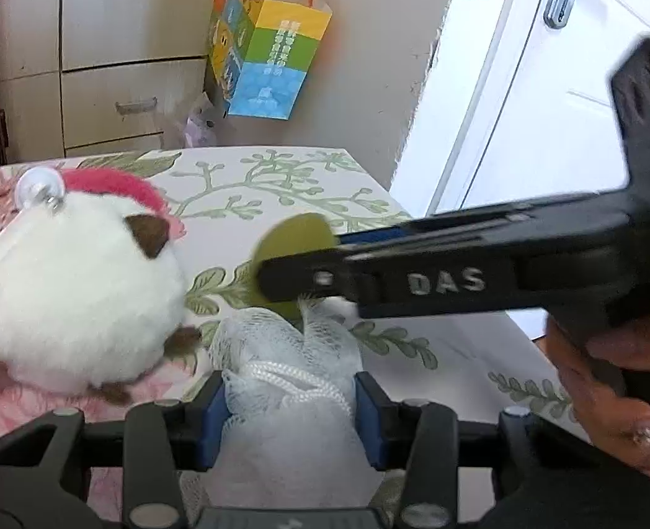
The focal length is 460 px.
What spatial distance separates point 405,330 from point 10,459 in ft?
0.65

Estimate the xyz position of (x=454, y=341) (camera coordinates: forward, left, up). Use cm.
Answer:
(24.0, -7.0, -4.1)

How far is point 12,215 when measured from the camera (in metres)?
0.18

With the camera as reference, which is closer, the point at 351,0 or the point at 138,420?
the point at 138,420

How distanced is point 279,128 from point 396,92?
0.958ft

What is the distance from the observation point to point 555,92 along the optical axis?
60.1cm

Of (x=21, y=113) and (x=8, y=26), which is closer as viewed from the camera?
(x=8, y=26)

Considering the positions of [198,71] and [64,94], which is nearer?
[64,94]

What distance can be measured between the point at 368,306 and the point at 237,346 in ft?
0.15

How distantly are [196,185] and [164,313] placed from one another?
158 millimetres

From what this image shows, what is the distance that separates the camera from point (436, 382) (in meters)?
0.21

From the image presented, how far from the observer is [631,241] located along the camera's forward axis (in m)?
0.10

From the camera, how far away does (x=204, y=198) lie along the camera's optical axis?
28.1 cm

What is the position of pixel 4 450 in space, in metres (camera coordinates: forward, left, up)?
(0.066, 0.060, -0.035)

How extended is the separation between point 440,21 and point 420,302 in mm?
449

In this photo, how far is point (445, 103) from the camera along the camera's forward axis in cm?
53.1

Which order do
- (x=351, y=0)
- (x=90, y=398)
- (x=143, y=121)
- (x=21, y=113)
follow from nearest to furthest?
(x=90, y=398)
(x=351, y=0)
(x=21, y=113)
(x=143, y=121)

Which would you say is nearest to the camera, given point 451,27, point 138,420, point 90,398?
point 138,420

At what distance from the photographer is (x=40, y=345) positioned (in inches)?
4.93

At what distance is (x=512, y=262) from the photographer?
0.11 m

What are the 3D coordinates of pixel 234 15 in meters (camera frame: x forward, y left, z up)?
(0.626, 0.131, 0.381)

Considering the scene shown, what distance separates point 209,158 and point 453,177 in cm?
40.2

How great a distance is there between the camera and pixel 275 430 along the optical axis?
0.13 meters
